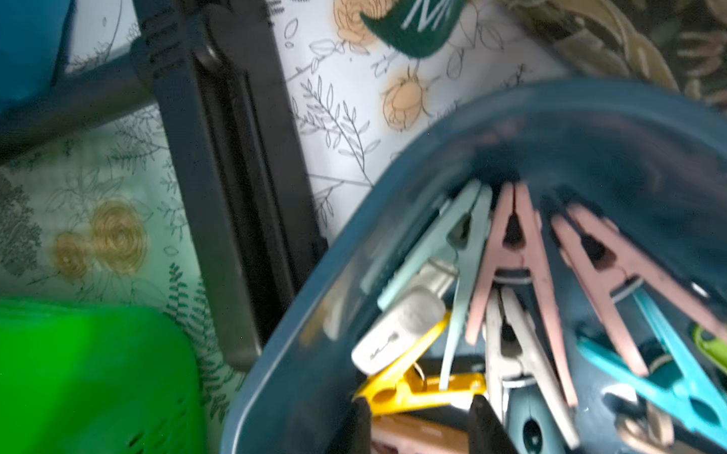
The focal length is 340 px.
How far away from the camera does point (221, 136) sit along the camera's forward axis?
0.131m

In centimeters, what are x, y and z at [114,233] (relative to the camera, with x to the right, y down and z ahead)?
(-13.3, 0.3, 20.9)

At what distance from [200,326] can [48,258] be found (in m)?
0.110

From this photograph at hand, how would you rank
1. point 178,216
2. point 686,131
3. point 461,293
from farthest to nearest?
1. point 178,216
2. point 461,293
3. point 686,131

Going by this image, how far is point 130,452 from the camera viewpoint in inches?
5.96

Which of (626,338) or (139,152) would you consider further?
(139,152)

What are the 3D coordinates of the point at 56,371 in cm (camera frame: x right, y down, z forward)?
(-11.1, 5.0, 14.5)

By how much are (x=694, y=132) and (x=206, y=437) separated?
0.240m

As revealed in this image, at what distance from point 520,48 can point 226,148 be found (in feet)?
0.372

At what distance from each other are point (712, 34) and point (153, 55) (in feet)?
0.581

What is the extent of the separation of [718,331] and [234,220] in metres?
0.166

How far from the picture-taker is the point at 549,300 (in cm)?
10.9

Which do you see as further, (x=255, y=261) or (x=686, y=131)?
(x=255, y=261)

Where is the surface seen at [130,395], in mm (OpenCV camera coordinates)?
(-95, 65, 158)

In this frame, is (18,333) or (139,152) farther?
(139,152)

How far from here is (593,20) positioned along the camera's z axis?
102mm

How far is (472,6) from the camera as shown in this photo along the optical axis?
122 millimetres

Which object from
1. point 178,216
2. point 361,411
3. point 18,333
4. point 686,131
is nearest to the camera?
point 686,131

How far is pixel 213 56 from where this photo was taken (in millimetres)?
127

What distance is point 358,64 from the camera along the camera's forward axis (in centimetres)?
14.3

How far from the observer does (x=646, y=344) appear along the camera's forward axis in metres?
0.104

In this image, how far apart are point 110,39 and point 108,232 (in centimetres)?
9.5

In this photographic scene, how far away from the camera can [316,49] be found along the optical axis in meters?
0.149
